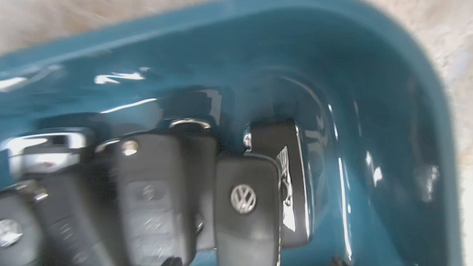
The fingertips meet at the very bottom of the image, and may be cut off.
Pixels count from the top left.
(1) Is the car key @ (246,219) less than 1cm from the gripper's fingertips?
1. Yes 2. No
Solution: 2
